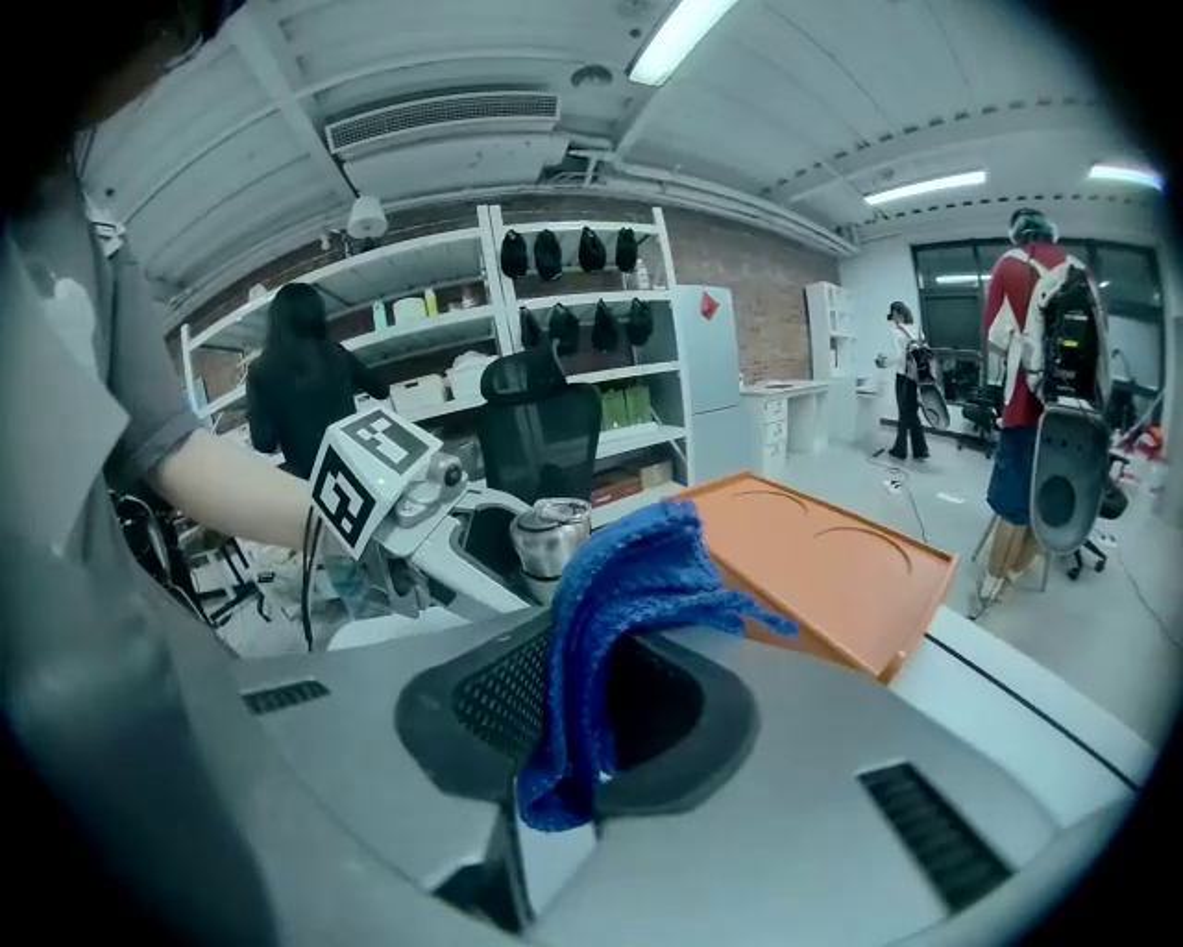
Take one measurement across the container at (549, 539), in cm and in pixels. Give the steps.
Actual span ≈ 5.8 cm
Opposite edges: (523, 572), (569, 498)
Span in pixels = √((569 − 523)² + (572 − 498)²) = 87 px
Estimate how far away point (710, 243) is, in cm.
213.6
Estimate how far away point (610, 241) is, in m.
1.403
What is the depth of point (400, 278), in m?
1.301
